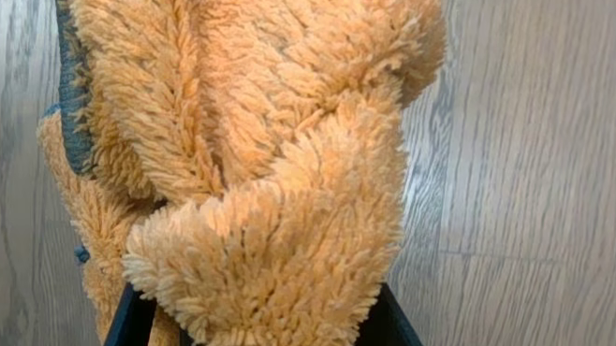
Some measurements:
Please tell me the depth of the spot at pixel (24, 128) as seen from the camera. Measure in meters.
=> It's roughly 0.546 meters from the lens.
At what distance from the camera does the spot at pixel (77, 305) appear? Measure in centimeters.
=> Its depth is about 55.0 centimeters.
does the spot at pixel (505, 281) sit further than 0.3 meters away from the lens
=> Yes.
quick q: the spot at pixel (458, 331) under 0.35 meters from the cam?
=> No.
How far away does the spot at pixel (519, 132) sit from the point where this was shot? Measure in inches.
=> Around 25.5 inches.
